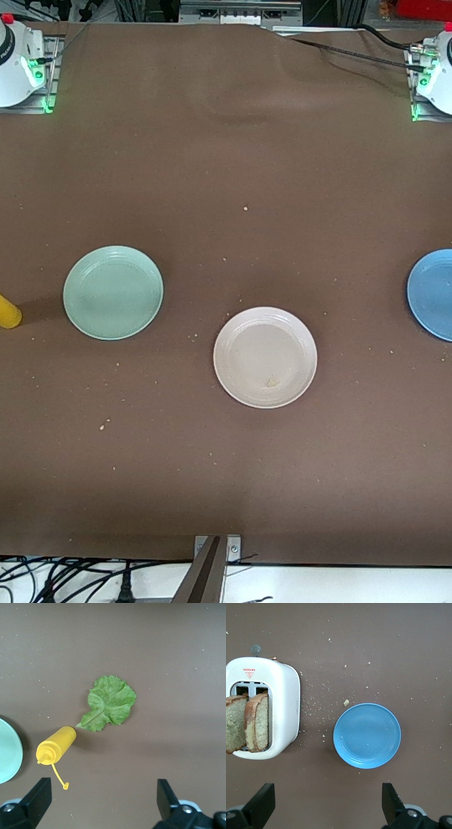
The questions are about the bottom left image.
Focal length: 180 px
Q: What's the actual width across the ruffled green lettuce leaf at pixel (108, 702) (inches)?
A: 4.2 inches
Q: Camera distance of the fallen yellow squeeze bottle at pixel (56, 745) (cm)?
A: 34.9 centimetres
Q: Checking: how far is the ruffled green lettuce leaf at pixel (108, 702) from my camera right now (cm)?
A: 46.1 centimetres
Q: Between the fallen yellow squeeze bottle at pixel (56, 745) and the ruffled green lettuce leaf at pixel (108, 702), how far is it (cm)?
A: 17.2 centimetres
